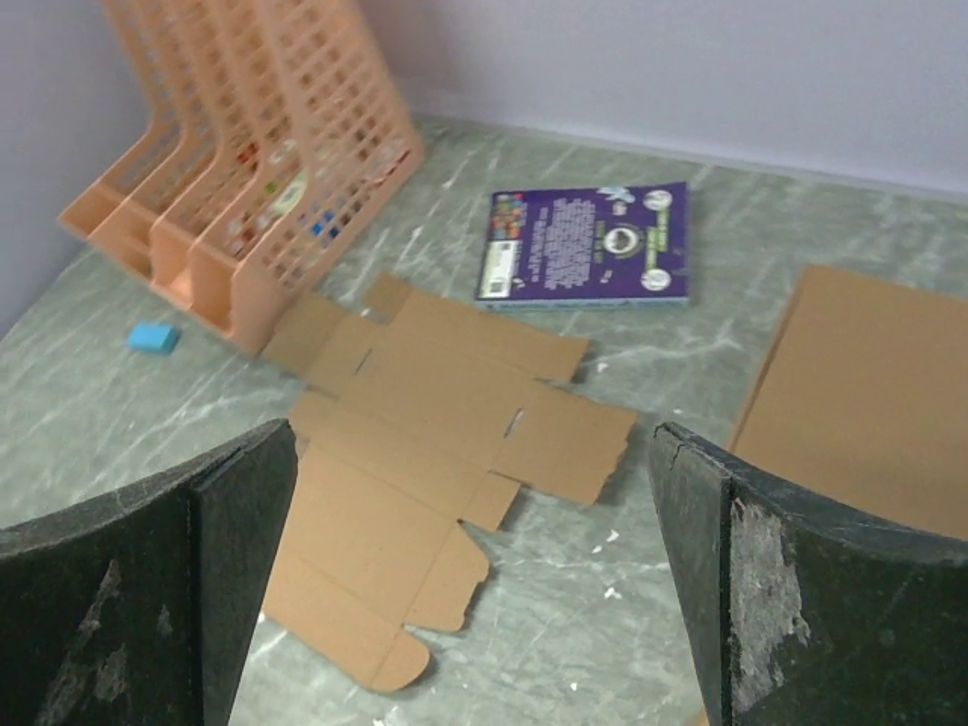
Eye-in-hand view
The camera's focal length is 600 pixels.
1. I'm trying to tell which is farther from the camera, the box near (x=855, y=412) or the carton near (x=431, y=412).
the carton
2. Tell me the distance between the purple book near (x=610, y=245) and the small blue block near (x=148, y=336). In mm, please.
about 533 millimeters
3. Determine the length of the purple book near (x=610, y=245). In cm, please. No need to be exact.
about 19 centimeters
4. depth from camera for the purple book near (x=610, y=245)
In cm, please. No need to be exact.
about 56 centimeters
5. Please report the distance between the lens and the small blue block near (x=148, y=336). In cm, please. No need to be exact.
about 69 centimeters
